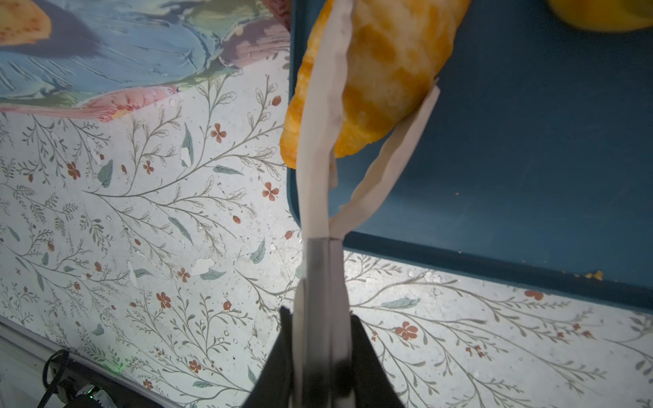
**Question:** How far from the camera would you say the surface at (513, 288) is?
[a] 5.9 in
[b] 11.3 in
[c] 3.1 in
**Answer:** a

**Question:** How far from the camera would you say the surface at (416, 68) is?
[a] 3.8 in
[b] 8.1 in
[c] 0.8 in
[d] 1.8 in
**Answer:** a

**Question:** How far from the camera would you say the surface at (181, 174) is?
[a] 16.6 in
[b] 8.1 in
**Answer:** b

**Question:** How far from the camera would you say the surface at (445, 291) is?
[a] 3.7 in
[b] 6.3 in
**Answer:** b

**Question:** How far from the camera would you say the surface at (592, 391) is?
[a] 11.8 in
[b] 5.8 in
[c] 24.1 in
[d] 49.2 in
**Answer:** b

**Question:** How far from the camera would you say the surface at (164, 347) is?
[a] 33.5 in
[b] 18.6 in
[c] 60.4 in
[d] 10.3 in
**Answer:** d

